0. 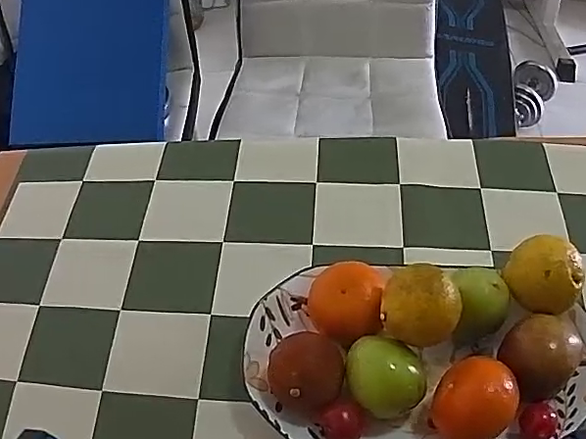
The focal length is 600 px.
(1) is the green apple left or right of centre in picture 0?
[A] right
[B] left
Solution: A
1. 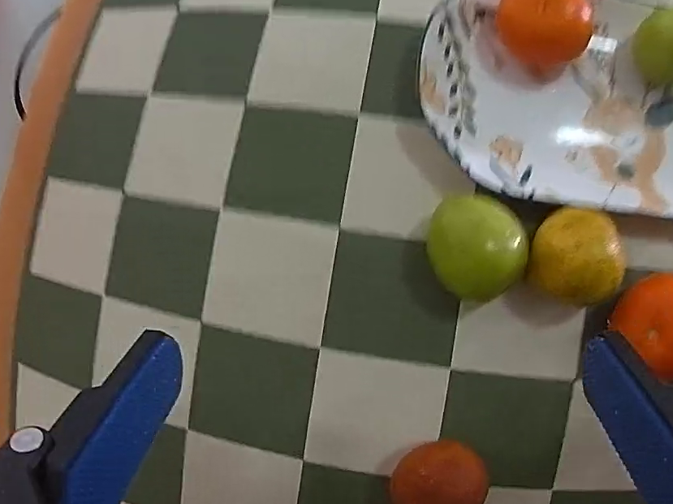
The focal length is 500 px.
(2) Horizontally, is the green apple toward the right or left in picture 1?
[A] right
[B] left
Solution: A
